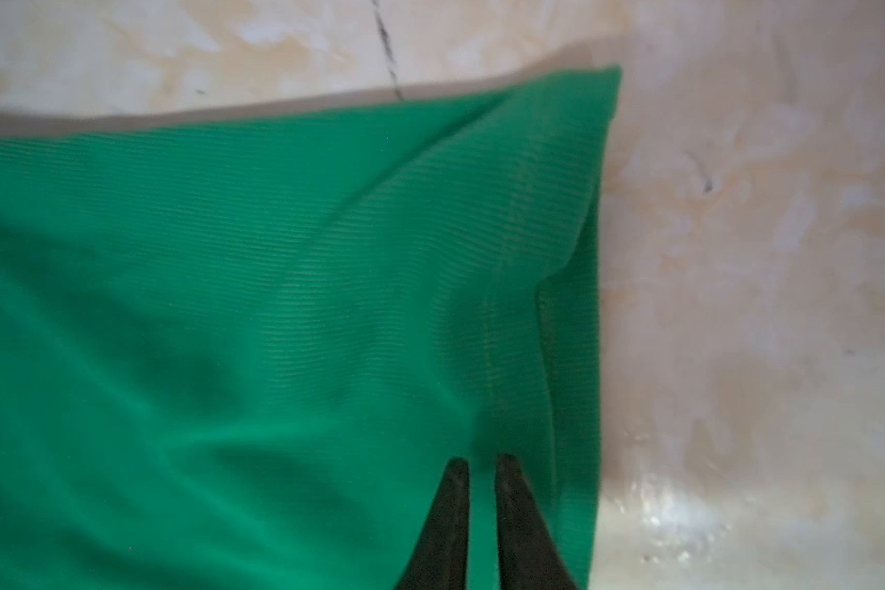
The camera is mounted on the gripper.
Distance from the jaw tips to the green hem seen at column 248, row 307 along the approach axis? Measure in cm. 3.3 cm.
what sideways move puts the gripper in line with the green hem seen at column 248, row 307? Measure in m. 0.071 m to the left.
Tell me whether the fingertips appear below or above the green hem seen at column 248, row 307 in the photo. Below.
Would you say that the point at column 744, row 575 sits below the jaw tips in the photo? Yes.
